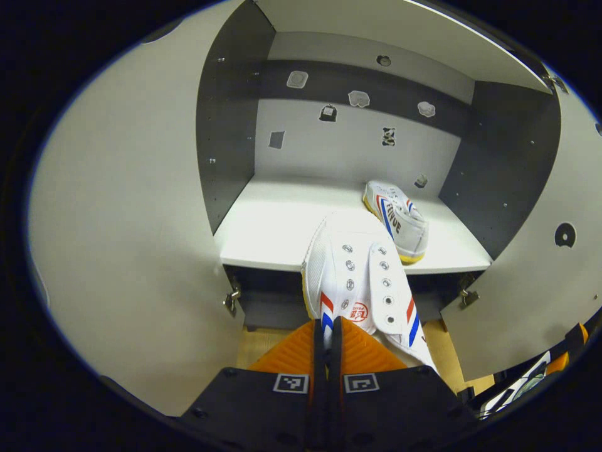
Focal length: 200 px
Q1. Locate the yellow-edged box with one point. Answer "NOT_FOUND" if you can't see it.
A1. NOT_FOUND

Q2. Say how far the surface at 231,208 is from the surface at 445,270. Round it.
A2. 39 cm

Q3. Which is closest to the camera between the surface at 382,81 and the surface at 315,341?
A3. the surface at 315,341

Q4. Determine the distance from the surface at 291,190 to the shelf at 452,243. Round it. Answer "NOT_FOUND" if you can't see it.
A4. 36 cm

